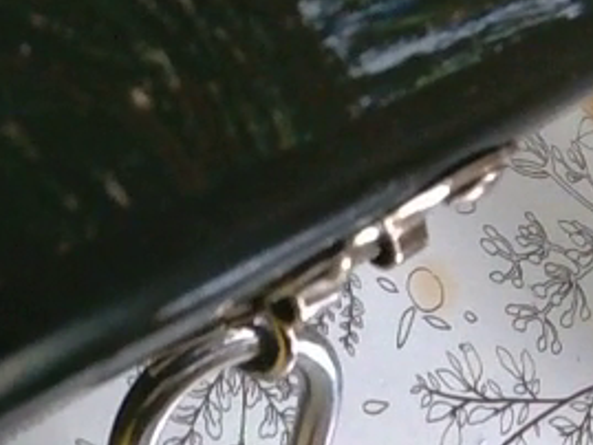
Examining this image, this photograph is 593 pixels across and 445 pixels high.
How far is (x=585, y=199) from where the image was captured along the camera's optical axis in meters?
0.208

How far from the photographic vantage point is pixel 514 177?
0.196 metres

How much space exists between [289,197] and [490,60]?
0.019 metres

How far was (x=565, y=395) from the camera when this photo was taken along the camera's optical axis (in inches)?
7.12

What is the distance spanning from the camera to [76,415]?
0.120m

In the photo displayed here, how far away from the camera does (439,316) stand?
6.63 inches

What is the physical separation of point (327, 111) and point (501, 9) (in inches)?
0.70

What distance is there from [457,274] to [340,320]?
3.2cm

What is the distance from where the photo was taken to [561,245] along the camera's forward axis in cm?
19.7

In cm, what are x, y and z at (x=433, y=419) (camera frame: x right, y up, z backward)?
(2.5, -3.6, -15.8)

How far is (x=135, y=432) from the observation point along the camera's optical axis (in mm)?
74

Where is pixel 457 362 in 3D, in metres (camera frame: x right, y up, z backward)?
(0.030, -0.027, -0.167)

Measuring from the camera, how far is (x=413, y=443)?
6.05 inches

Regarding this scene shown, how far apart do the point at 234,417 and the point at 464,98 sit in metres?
0.091

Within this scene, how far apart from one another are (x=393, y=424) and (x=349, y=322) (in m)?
0.020

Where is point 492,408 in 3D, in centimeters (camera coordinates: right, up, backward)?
(3.8, -3.6, -16.8)

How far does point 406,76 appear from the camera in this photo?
0.174 ft
